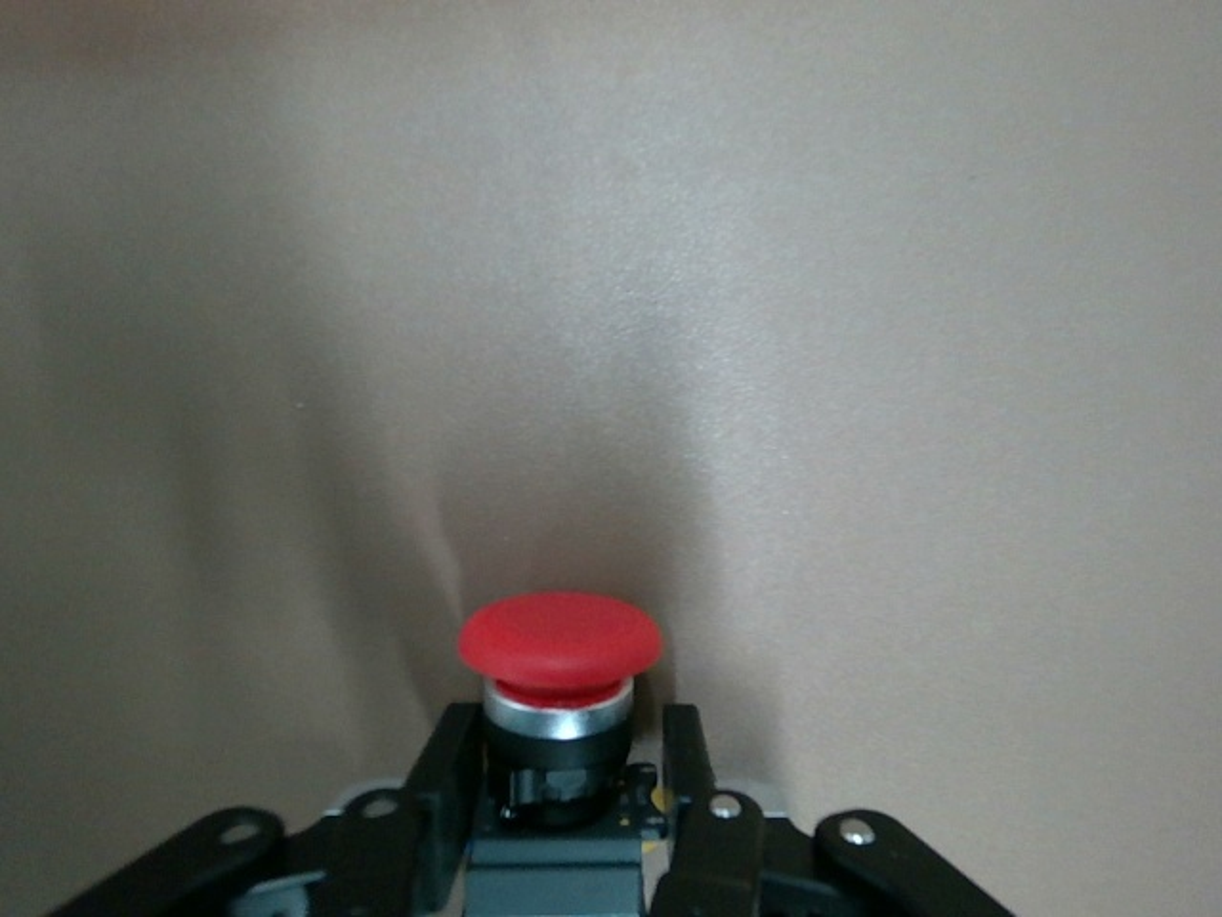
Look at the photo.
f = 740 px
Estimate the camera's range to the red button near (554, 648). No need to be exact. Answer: ~13 centimeters
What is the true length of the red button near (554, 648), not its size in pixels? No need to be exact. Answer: ~4 centimeters
